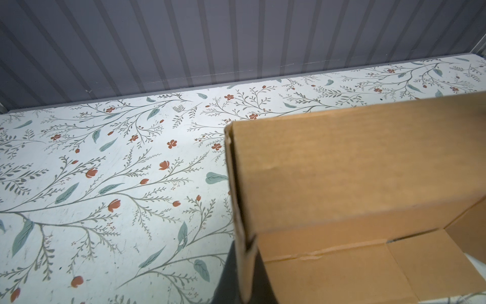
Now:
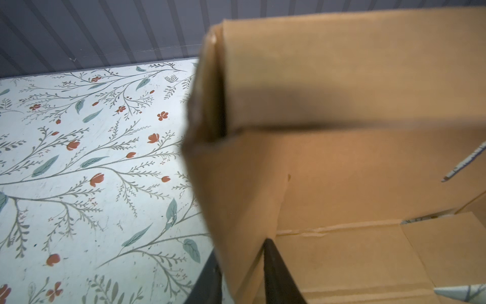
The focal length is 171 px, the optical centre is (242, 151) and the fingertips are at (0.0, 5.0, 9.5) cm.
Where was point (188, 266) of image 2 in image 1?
[199, 285]
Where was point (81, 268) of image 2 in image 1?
[102, 289]
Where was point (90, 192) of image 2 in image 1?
[109, 217]
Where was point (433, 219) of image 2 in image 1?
[414, 237]
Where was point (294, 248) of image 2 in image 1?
[294, 272]
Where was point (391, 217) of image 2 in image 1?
[377, 237]
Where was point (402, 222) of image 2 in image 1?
[388, 241]
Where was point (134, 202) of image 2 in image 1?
[148, 226]
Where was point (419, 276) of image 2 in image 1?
[405, 291]
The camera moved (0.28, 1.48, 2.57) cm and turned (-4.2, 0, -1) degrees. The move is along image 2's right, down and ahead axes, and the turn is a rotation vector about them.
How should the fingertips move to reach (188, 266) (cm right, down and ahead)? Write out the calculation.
Same point in image 1: (199, 285)
Lens distortion: small
Without the rotation = (199, 285) rotated by (4.2, 0, 1) degrees = (199, 265)
Shift in x = 199 − 188 = 11 px
Pixels from centre = 199 − 242 = -43 px
Depth = (focal length × move right − pixels from centre × move ahead) ÷ shift = (171 × 0.28 − (-43) × 2.57) ÷ 11 = (47.88 − (-110.51)) ÷ 11 = 158.39 ÷ 11 = 14.4 cm
Right of the camera ≈ -4.6 cm
Down from the camera ≈ 9.1 cm
Offset = (right, down, depth) − fingertips = (-4.6, 9.1, 14.4) − (0.0, 5.0, 9.5) = (-4.6, 4.1, 4.9) cm
If I closed now, would that point be between the fingertips? no
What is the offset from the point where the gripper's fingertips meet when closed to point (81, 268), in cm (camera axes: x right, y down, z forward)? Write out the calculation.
Same point in image 1: (102, 289)
Lens distortion: small
Without the rotation = (102, 289) rotated by (4.2, 0, 1) degrees = (107, 267)
Shift in x = 107 − 81 = 26 px
Pixels from centre = 107 − 242 = -135 px
Depth = (focal length × move right − pixels from centre × move ahead) ÷ shift = (171 × 0.28 − (-135) × 2.57) ÷ 26 = (47.88 − (-346.95)) ÷ 26 = 394.83 ÷ 26 = 15.2 cm
Right of the camera ≈ -14.5 cm
Down from the camera ≈ 9.8 cm
Offset = (right, down, depth) − fingertips = (-14.5, 9.8, 15.2) − (0.0, 5.0, 9.5) = (-14.5, 4.8, 5.7) cm
If I closed now, would that point be between the fingertips? no
